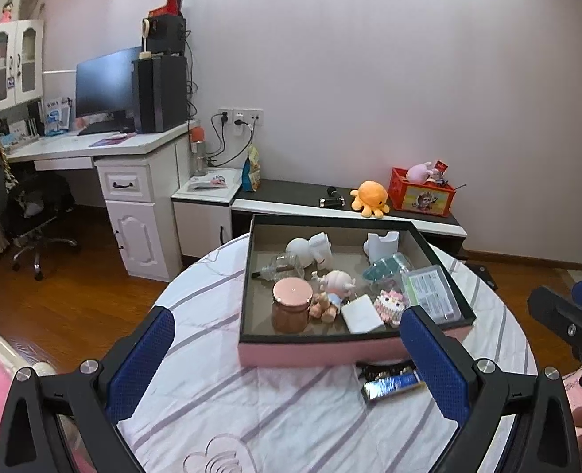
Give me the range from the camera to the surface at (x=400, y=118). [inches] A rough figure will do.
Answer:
Depth: 50 inches.
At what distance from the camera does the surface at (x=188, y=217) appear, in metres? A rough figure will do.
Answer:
Somewhere near 1.26 metres.
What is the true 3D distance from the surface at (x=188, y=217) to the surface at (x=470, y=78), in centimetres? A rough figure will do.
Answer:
They're about 171 centimetres apart.
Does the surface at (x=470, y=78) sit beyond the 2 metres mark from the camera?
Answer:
no
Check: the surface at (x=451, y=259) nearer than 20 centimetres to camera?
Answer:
no
